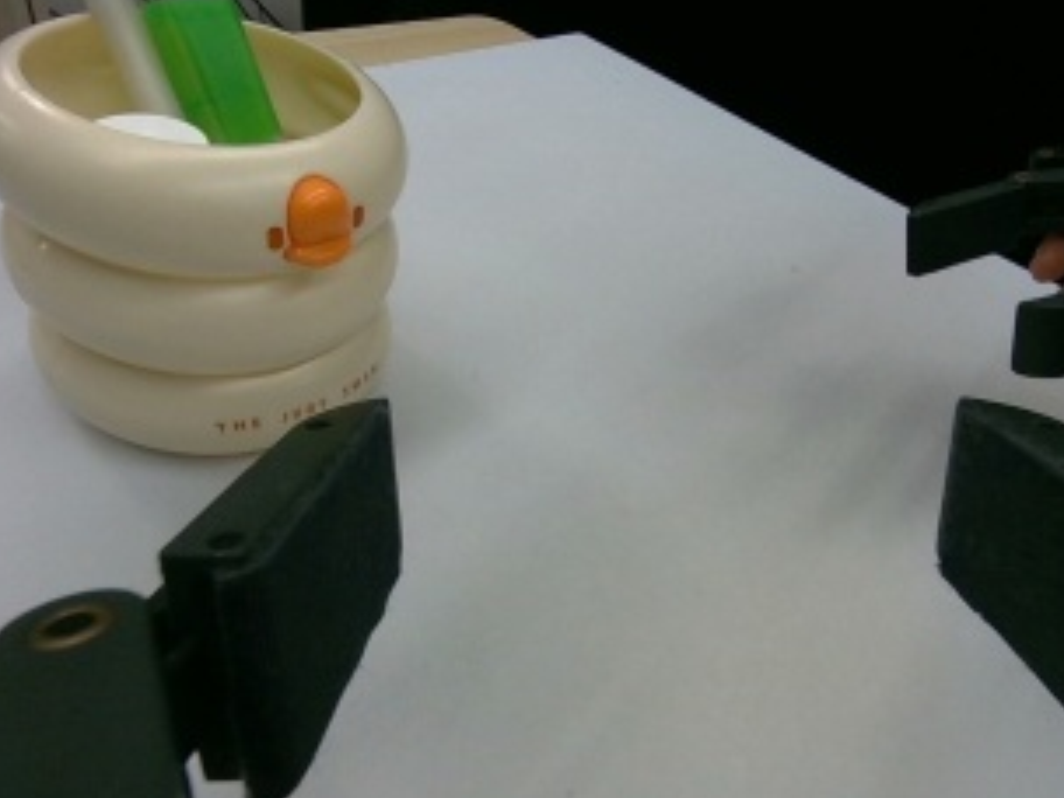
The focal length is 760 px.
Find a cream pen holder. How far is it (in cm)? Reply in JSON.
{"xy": [197, 257], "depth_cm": 17.6}
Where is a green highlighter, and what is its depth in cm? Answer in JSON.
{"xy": [194, 22], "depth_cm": 20.3}
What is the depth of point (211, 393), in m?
0.205
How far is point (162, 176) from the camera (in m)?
0.166
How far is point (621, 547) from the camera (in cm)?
24.5
